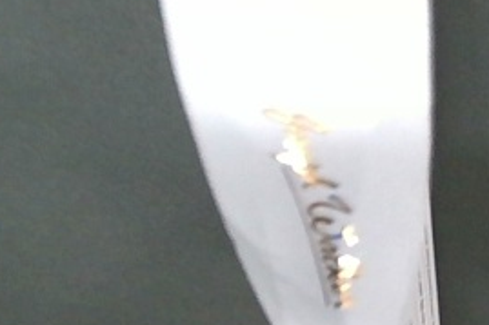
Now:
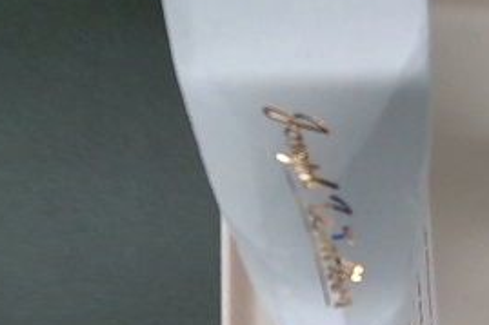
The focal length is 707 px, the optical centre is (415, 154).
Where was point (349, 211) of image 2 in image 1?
moved
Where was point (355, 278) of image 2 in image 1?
moved
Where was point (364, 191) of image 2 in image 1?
moved
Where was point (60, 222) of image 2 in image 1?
out of view
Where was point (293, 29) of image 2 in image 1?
moved
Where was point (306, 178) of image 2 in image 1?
moved
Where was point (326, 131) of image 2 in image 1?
moved
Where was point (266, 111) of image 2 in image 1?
moved
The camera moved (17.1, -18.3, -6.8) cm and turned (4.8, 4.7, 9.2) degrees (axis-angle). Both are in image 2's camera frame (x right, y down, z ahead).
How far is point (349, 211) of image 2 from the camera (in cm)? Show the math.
In image 1: it moved, so can't triangulate
Estimated depth ≈ 10.1 cm
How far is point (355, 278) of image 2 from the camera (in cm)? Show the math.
In image 1: it moved, so can't triangulate
Estimated depth ≈ 10.4 cm
